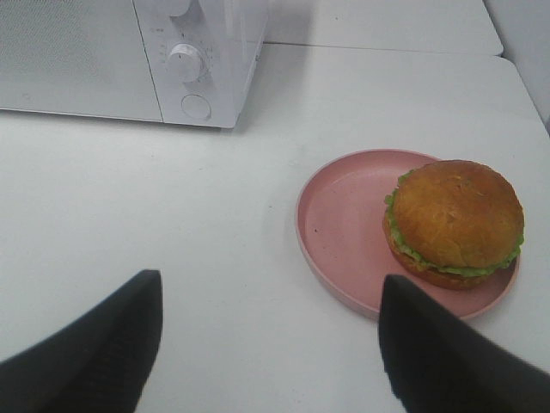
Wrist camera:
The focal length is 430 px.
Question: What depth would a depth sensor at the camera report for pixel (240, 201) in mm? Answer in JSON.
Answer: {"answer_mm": 468}

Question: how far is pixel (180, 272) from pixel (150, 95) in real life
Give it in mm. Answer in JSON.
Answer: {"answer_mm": 224}

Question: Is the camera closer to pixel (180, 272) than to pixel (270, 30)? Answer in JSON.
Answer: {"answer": true}

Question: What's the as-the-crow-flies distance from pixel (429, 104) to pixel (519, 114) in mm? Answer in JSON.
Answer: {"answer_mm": 112}

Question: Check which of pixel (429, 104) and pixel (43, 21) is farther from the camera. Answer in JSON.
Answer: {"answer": "pixel (429, 104)"}

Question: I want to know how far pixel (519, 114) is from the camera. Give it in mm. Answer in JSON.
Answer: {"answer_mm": 562}

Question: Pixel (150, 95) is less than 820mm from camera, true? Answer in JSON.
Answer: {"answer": true}

